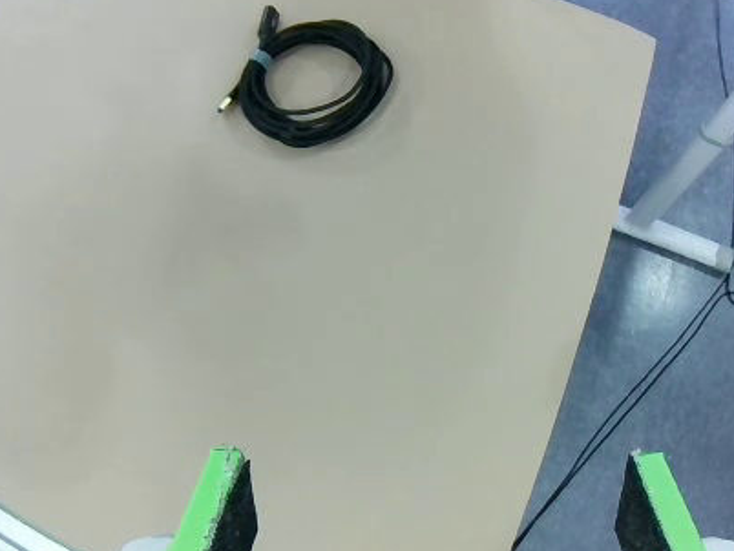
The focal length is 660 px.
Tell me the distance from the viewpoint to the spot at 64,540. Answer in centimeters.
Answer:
44.5 cm from the camera.
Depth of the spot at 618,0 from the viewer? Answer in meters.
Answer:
It's 1.666 m away.
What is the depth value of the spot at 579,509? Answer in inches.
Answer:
It's roughly 50.7 in from the lens.
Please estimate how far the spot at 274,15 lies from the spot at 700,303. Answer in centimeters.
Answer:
The distance is about 123.6 cm.
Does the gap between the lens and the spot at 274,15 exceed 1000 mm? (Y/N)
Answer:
N
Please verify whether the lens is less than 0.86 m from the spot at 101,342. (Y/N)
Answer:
Y
